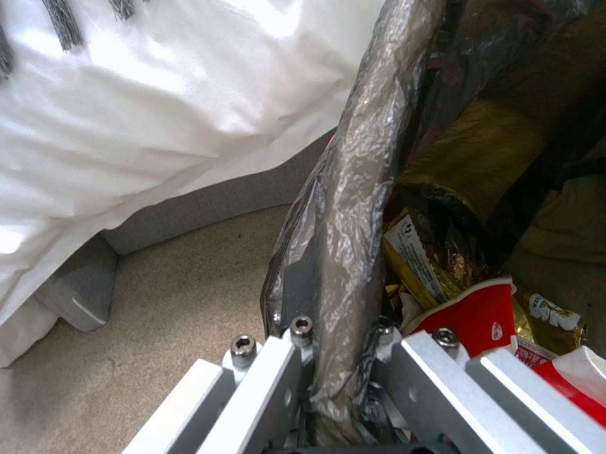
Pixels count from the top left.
**The spot at pixel column 203, row 259 — depth?**
The depth is 26.3 in.

**Please tell me the depth of the spot at pixel column 249, row 307 as seen from the camera.**
Close to 23.0 in.

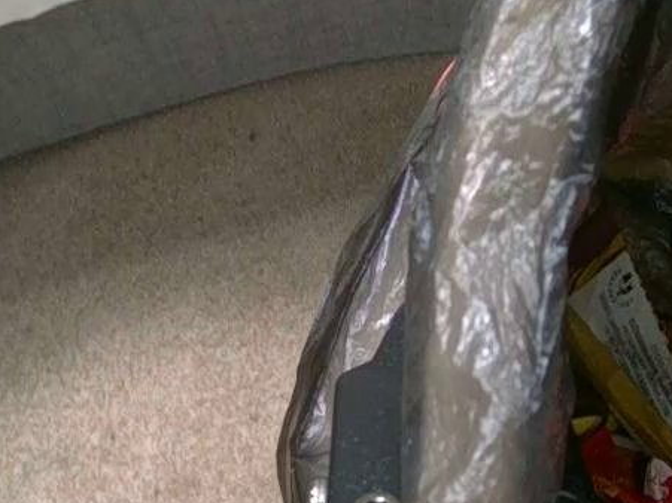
**The spot at pixel column 276, row 27 — depth?**
The depth is 24.5 in.

**Please tell me the depth of the spot at pixel column 93, row 29 as seen from the camera.**
Close to 24.2 in.

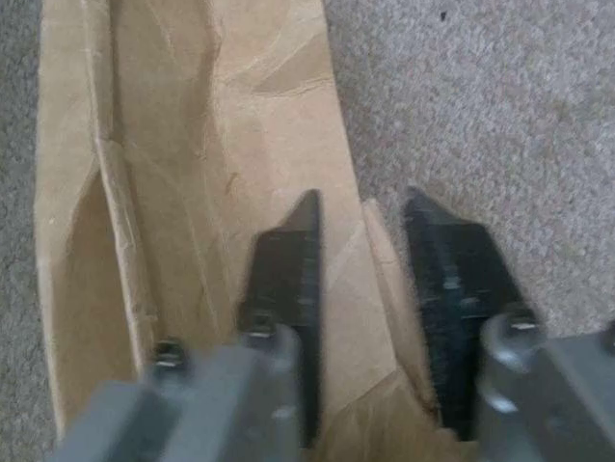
**The spot at pixel column 461, row 93 — depth?**
The depth is 6.8 in.

**Please tell me the depth of the spot at pixel column 516, row 361 as seen from the camera.**
Close to 3.2 in.

